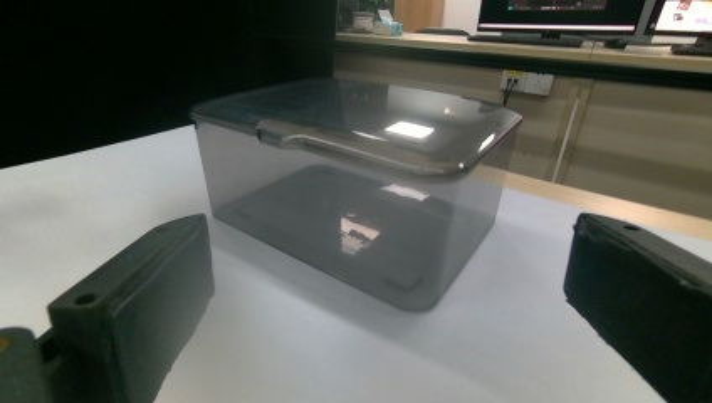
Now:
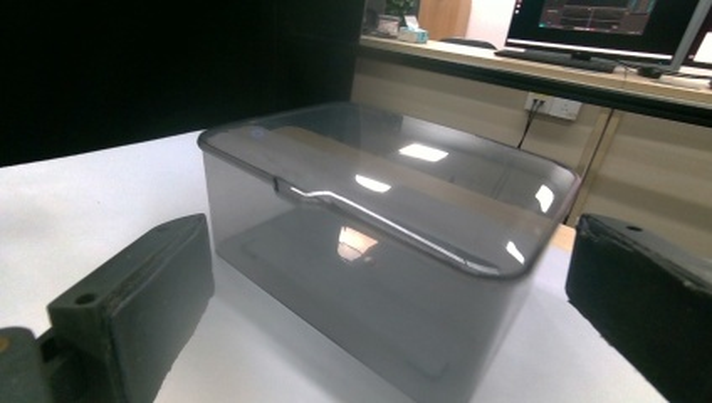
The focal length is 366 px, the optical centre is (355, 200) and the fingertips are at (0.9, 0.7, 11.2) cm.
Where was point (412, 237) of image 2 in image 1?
[376, 158]
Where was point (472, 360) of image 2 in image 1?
[435, 260]
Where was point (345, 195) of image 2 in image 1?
[319, 136]
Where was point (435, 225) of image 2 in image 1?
[395, 147]
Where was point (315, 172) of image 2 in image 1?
[293, 122]
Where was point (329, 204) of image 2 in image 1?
[305, 143]
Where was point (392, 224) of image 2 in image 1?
[359, 151]
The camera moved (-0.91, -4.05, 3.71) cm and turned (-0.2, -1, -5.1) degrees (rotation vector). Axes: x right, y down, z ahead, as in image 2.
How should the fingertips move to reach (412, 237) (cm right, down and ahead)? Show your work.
In image 1: (376, 158)
Lens distortion: small
With the camera's turn undone = (376, 158) rotated by (0.2, 1, 5.1) degrees = (386, 159)
Disparity in y = 159 - 237 = -78 px
Pixels from centre = 159 - 200 = -41 px
Depth = (focal length * move down - pixels from centre * move ahead) / disparity = (366 * (-4.05) - (-41) * 3.71) / (-78) = (-1482.3 - (-152.11)) / (-78) = -1330.19 / (-78) = 17.1 cm
Right of the camera = (x - centre x) * depth / focal length = (412 - 355) * 17.1 / 366 = 2.7 cm
Down from the camera = (y - centre y) * depth / focal length = (237 - 200) * 17.1 / 366 = 1.7 cm
Offset = (right, down, depth) - fingertips = (2.7, 1.7, 17.1) - (0.9, 0.7, 11.2) = (1.8, 1.0, 5.9) cm
Between the fingers? no
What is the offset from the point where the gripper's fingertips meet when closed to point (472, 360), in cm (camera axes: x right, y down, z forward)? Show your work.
In image 1: (435, 260)
Lens distortion: small
With the camera's turn undone = (435, 260) rotated by (0.2, 1, 5.1) degrees = (436, 266)
Disparity in y = 266 - 360 = -94 px
Pixels from centre = 266 - 200 = 66 px
Depth = (focal length * move down - pixels from centre * move ahead) / disparity = (366 * (-4.05) - 66 * 3.71) / (-94) = (-1482.3 - 244.86) / (-94) = -1727.16 / (-94) = 18.4 cm
Right of the camera = (x - centre x) * depth / focal length = (472 - 355) * 18.4 / 366 = 5.9 cm
Down from the camera = (y - centre y) * depth / focal length = (360 - 200) * 18.4 / 366 = 8.0 cm
Offset = (right, down, depth) - fingertips = (5.9, 8.0, 18.4) - (0.9, 0.7, 11.2) = (5.0, 7.3, 7.2) cm
Between the fingers? no
